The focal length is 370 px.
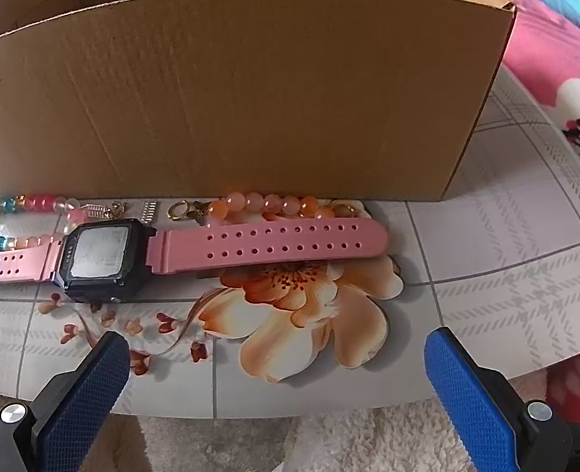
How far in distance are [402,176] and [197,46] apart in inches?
4.47

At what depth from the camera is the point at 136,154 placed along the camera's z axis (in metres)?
0.17

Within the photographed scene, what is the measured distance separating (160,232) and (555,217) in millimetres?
209

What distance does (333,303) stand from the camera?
158 millimetres

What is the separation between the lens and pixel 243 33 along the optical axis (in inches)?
4.55

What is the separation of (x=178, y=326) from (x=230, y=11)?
0.419 feet

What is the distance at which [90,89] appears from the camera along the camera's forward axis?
0.434ft

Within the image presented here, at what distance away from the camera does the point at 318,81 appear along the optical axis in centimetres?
13.2

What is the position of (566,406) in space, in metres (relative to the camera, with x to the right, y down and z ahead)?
(0.176, 0.107, 0.164)

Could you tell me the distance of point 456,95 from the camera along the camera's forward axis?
133mm

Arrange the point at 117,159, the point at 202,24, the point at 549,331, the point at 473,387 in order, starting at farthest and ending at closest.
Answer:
the point at 117,159 → the point at 549,331 → the point at 202,24 → the point at 473,387

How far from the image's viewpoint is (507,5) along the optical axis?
0.335 ft

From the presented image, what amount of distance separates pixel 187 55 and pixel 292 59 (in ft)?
0.13

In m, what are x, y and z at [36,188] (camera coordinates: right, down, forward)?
(-0.155, -0.030, 0.185)

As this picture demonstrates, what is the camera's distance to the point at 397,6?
103mm

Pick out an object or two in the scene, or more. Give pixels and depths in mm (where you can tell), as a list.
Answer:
- multicoloured bead bracelet (13, 215)
- tall open cardboard box (221, 82): 134 mm
- orange bead bracelet (270, 205)

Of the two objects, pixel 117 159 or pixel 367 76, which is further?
pixel 117 159

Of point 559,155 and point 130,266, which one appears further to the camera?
point 559,155
